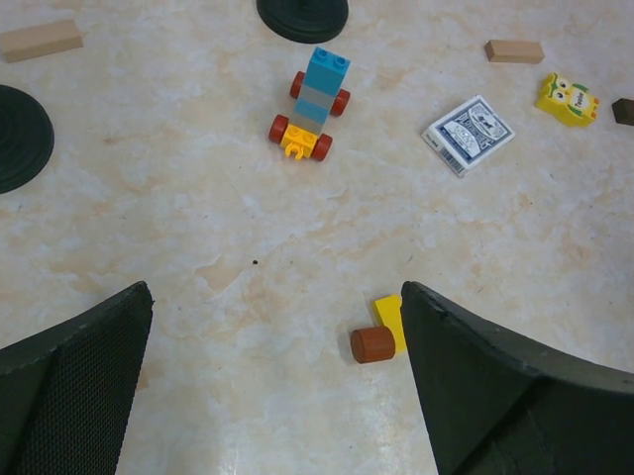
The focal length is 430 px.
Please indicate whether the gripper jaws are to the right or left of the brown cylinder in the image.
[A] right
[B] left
B
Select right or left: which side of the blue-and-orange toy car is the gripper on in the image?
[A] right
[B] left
B
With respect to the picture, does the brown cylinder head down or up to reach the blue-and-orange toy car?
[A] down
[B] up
B
